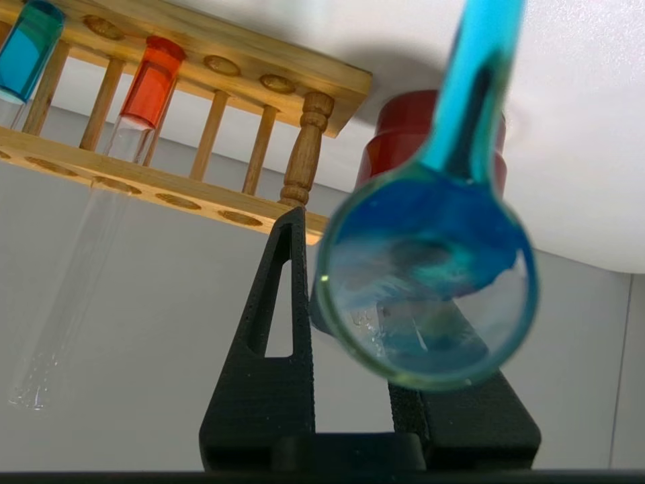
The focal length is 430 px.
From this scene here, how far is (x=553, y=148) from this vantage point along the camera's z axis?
25.3 cm

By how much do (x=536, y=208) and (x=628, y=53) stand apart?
20.6cm

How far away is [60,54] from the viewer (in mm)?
219

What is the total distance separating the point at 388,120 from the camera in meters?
0.233

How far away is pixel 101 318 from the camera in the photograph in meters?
0.373

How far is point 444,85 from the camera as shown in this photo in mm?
202

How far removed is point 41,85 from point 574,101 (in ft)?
0.861

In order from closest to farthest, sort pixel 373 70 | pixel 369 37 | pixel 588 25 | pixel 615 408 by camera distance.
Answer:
pixel 588 25 → pixel 369 37 → pixel 373 70 → pixel 615 408

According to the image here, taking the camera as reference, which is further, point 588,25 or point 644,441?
point 644,441

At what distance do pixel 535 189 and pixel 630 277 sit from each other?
0.298 metres

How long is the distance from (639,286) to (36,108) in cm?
61.8

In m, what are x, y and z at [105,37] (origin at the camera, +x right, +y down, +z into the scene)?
(-0.110, -0.103, 0.212)

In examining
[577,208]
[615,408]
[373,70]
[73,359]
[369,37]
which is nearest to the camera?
[369,37]

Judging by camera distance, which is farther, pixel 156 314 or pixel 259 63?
pixel 156 314

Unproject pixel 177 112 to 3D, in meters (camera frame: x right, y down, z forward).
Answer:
(-0.112, -0.100, 0.330)

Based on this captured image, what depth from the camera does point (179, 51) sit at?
208 millimetres

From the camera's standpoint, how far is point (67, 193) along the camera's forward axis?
0.374 metres

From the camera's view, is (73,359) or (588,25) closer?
(588,25)

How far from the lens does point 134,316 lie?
1.248 feet

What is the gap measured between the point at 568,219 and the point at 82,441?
1.486 feet

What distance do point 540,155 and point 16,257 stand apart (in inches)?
16.21

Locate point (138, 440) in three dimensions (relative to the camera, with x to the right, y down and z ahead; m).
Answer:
(-0.163, 0.175, 0.374)

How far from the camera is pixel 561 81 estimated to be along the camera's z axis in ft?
0.631
